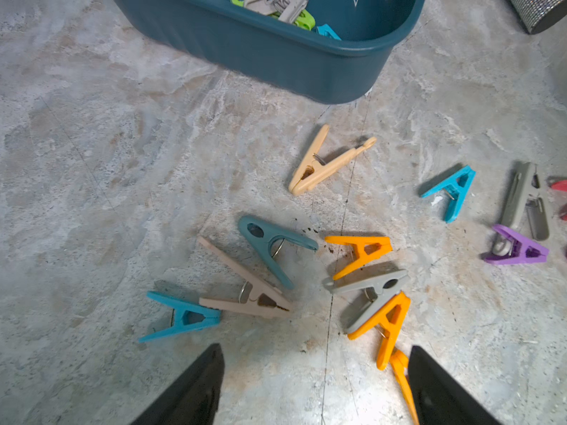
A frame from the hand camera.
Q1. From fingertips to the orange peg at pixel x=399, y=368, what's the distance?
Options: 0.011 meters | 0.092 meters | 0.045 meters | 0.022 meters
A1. 0.092 meters

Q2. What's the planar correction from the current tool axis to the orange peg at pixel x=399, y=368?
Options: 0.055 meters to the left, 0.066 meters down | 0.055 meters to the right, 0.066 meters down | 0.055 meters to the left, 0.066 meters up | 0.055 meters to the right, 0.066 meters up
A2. 0.055 meters to the right, 0.066 meters down

